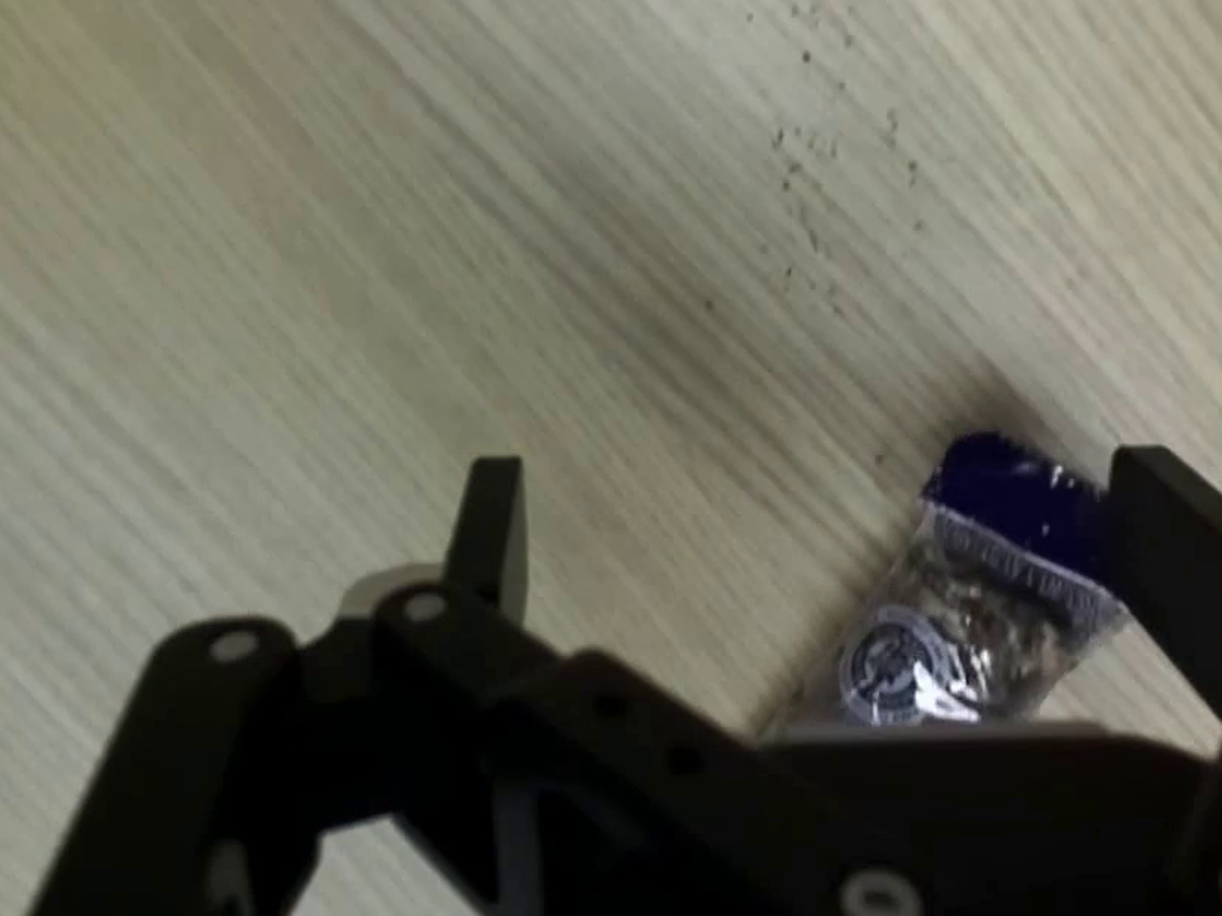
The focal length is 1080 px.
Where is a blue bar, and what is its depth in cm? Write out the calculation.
Position in the image: (956, 621)
Opposite edges: (891, 567), (1073, 669)
Size in pixels = √((1073 − 891)² + (669 − 567)²) = 209 px
True size ≈ 3.6 cm
Depth = focal length × true size ÷ size in pixels = 1080 × 3.6 ÷ 209 = 18.6 cm
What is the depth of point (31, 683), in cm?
22.0
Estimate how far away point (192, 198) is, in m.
0.20
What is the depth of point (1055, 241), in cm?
19.1
